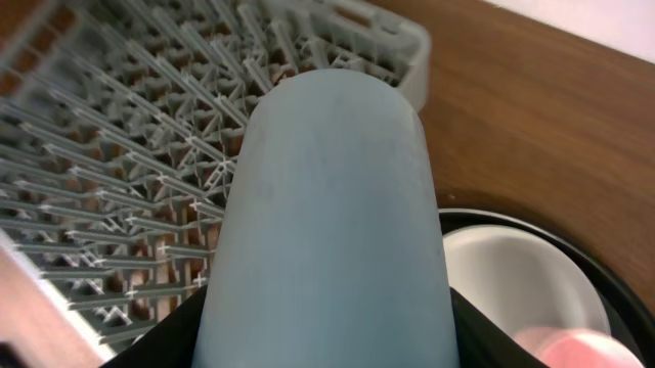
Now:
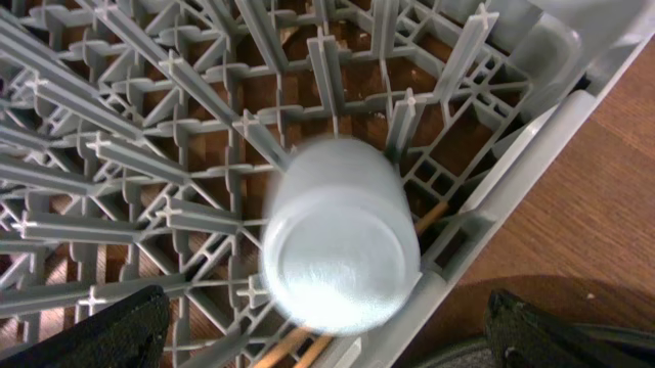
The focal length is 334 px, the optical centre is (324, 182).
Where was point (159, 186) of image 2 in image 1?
[213, 168]
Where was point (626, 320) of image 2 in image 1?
[470, 207]
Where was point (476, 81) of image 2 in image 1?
hidden
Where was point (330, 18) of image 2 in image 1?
[299, 65]
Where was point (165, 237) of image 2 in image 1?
[219, 194]
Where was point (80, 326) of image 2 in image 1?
on the gripper
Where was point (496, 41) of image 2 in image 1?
[389, 66]
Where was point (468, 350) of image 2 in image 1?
hidden
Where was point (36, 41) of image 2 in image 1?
[141, 98]
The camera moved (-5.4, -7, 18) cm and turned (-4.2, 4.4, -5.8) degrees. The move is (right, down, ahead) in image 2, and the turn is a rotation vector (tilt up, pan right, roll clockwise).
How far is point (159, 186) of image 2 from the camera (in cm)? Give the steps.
Match in image 1: (213, 168)
Lens distortion: small
With the camera's turn undone = (213, 168) rotated by (4.2, -4.4, 5.8) degrees = (186, 130)
Shift in y = 130 - 186 = -56 px
Pixels from centre = 130 - 182 = -52 px
Depth = (focal length * move down - pixels from centre * move ahead) / shift = (334 * (-7) - (-52) * 18) / (-56) = (-2338 - (-936)) / (-56) = -1402 / (-56) = 25.0 cm
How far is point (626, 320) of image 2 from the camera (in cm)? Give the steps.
Match in image 1: (470, 207)
Lens distortion: small
With the camera's turn undone = (470, 207) rotated by (4.2, -4.4, 5.8) degrees = (438, 195)
Shift in x = 438 - 626 = -188 px
Pixels from centre = 438 - 324 = 114 px
Depth = (focal length * move right - pixels from centre * move ahead) / shift = (334 * (-5.4) - 114 * 18) / (-188) = (-1803.6 - 2052) / (-188) = -3855.6 / (-188) = 20.5 cm
